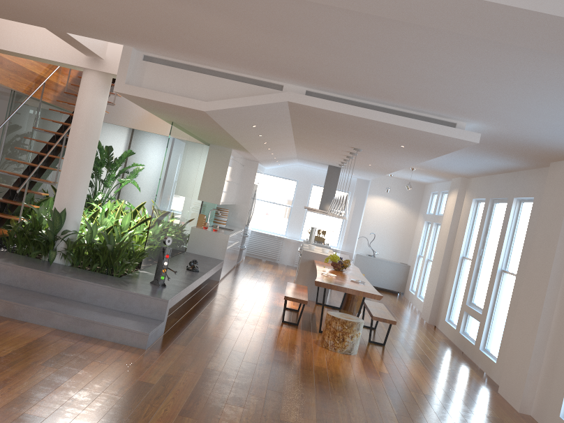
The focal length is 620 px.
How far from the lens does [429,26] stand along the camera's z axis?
9.97ft

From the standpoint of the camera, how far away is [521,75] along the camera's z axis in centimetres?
381

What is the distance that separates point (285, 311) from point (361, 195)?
6867 mm

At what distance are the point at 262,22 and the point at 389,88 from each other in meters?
1.52

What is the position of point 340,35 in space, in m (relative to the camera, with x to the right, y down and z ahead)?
(0.36, -1.10, 3.85)

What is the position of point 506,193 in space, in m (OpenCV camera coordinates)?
(3.20, -0.26, 8.80)

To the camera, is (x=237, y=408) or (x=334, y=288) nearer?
(x=237, y=408)

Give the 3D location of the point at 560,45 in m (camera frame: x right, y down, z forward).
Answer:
(1.31, -0.78, 2.89)

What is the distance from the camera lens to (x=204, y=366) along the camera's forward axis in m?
5.60

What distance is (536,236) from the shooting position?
700cm

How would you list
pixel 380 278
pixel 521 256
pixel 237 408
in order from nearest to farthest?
pixel 237 408 → pixel 521 256 → pixel 380 278

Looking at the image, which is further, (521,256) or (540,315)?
(521,256)

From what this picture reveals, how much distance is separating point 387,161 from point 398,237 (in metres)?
5.95

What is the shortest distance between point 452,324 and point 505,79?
6.92 meters

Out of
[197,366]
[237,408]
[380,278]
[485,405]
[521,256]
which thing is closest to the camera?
[237,408]

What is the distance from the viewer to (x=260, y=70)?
5.53 meters

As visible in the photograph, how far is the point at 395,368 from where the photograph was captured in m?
7.15

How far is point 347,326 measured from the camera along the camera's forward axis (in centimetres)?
729

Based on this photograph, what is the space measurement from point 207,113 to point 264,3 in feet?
8.07

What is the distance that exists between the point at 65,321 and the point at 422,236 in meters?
9.89

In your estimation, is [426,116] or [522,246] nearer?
[426,116]

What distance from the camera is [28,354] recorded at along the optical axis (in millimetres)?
4901

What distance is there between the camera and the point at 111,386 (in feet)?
15.1
